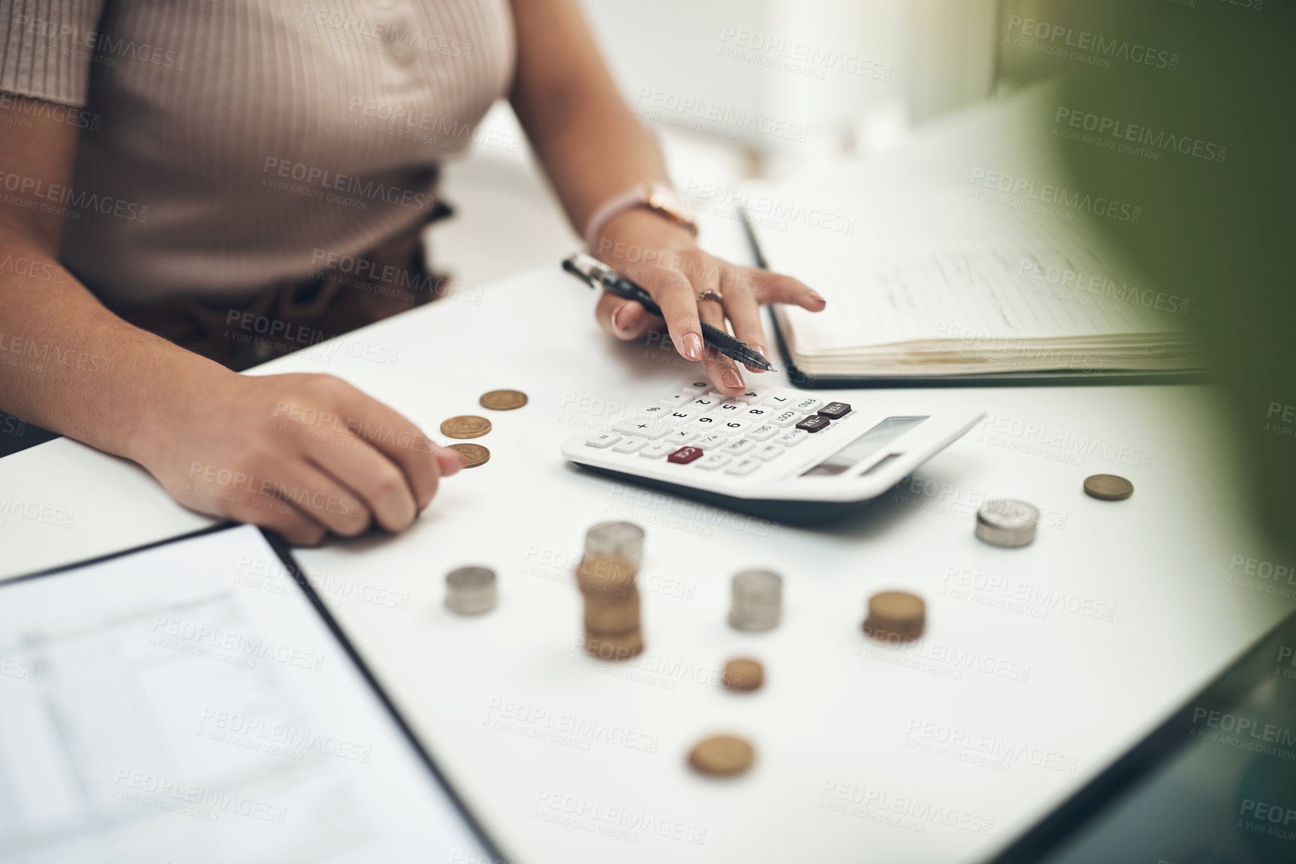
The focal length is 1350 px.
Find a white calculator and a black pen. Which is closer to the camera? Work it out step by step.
White calculator: at (769, 447), depth ≈ 49.2 cm
Black pen: at (643, 297), depth ≈ 59.7 cm
Compare the depths: 49.2 < 59.7
Closer: white calculator
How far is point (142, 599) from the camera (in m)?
0.446
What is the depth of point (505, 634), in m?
0.431
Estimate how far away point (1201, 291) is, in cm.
23.8
